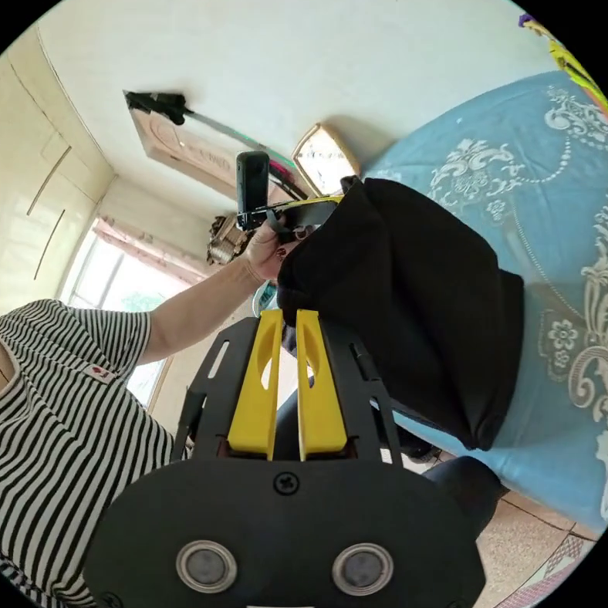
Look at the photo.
Could you tell me how far apart the surface at x=143, y=250 and the surface at x=253, y=133 really are? Don't use digits.
Two hundred ninety-seven centimetres
farther from camera: the surface at x=137, y=157 or the surface at x=143, y=250?
The surface at x=143, y=250
How far away does the surface at x=143, y=245 sit from the point where this was shot? Don't use digits.
Two hundred ninety-seven centimetres
The surface at x=182, y=211 nearer to the lens than the surface at x=253, y=133? (Y/N)
N
How far does the camera sit from the surface at x=149, y=238? Don't use digits.
Three hundred four centimetres
Could you tell me how far apart the surface at x=143, y=245 and the surface at x=149, y=238 really are? Don't use digits.
Sixteen centimetres
Under 80 centimetres from the camera, the surface at x=298, y=126? (Y/N)
N
